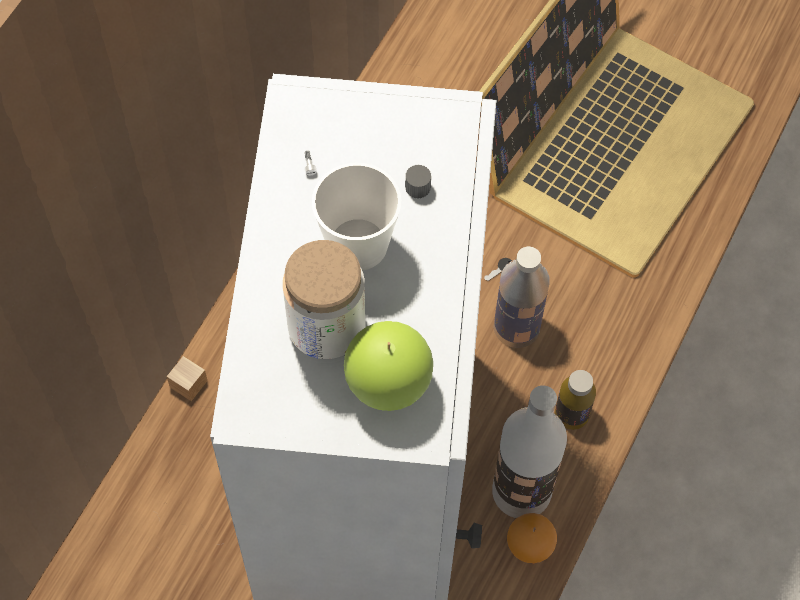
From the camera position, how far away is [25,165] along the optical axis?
6.635 ft

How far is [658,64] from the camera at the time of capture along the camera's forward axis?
2.29 metres

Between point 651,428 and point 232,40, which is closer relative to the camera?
point 232,40

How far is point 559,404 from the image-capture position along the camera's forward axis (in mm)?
2011

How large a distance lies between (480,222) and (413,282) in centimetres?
9.1

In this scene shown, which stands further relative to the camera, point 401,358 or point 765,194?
point 765,194

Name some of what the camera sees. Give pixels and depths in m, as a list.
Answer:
- bottle (529, 456): 1.816 m
- cap (418, 181): 1.501 m

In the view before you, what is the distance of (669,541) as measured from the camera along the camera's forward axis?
9.322 ft

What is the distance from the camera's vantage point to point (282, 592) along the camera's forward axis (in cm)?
181.2

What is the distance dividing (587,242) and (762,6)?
19.65 inches

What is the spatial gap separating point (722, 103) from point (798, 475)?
92.0 cm

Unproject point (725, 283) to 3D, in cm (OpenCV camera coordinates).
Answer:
(63.5, -3.2, 307.7)

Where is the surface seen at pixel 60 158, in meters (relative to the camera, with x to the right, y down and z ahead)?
(-0.454, -0.189, 2.107)

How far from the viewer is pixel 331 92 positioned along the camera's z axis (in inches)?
61.90

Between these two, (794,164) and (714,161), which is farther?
(794,164)

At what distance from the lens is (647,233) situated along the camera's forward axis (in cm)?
216.6

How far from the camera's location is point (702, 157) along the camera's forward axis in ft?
7.29

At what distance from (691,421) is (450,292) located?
1.57m
